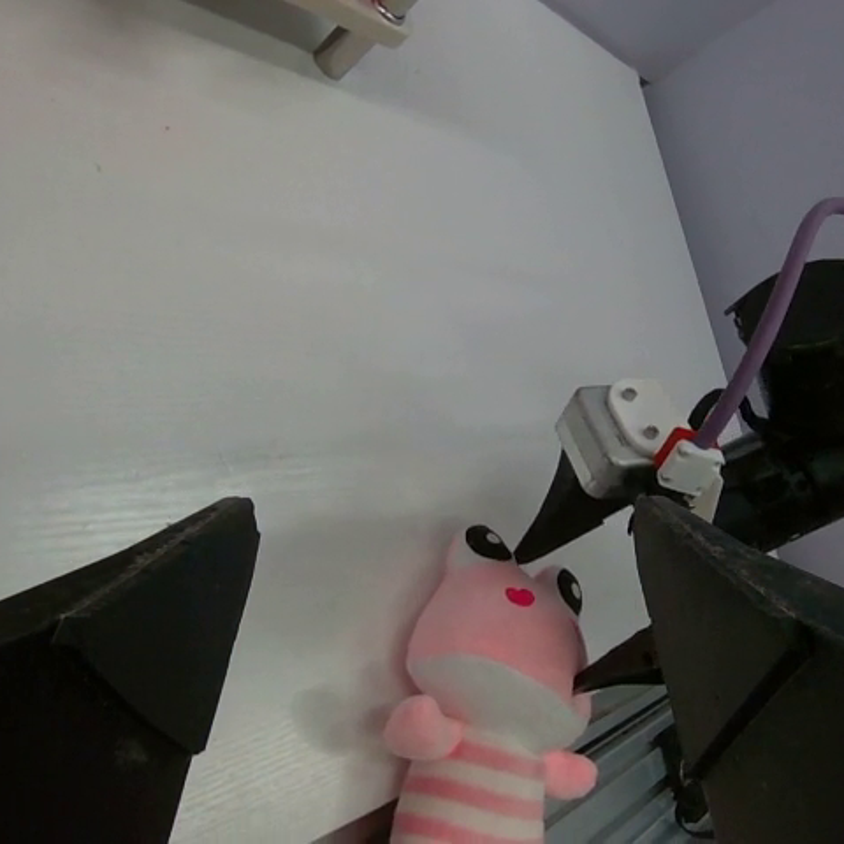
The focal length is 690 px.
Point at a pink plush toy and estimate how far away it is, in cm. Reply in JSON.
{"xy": [494, 713], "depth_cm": 34.1}
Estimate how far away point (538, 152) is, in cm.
66.1
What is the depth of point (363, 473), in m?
0.402
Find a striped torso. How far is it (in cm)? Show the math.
Pixel: (479, 795)
Opposite edges: (403, 785), (542, 785)
Span in the image = 542 - 403 = 139 px
Actual span ~ 7.1 cm
Depth = focal length * actual span / span in the image = 690 * 7.1 / 139 = 35.2 cm
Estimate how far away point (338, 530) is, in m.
0.379
